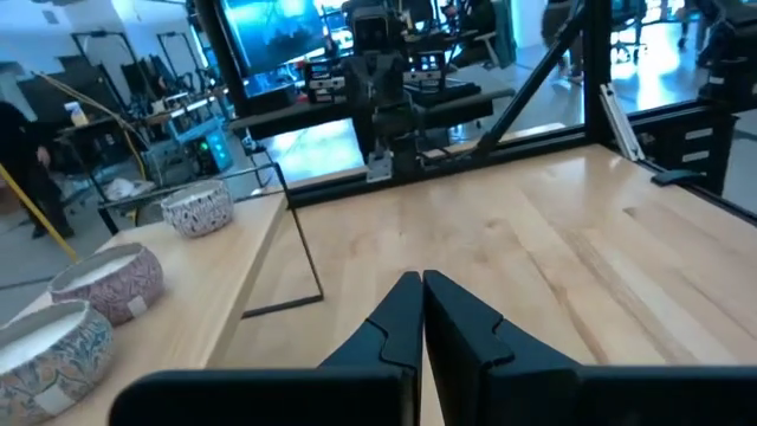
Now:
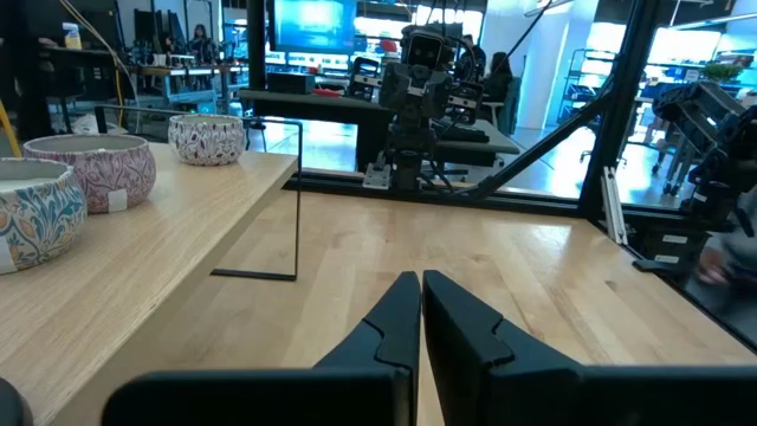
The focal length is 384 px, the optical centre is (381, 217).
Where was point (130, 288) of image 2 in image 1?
hidden
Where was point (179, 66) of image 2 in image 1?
[177, 107]
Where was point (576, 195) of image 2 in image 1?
[582, 120]
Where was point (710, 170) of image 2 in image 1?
[719, 49]
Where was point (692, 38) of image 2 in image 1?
out of view
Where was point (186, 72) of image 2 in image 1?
[185, 110]
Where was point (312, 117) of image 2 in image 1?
[305, 126]
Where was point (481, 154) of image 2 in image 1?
[479, 106]
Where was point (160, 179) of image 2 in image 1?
[170, 264]
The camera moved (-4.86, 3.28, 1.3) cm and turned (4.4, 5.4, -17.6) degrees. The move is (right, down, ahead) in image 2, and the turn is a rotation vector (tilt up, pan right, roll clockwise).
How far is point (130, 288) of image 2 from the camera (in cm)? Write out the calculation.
In image 1: hidden, so can't triangulate
Depth ≈ 15.5 cm
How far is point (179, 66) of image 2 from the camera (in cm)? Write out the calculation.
In image 1: (177, 107)
Lens distortion: small
With the camera's turn undone = (177, 107) rotated by (-4.4, -5.4, 17.6) degrees = (175, 70)
Parallax in x = 175 - 179 = -4 px, too small to triangulate
Depth ≈ 463.2 cm
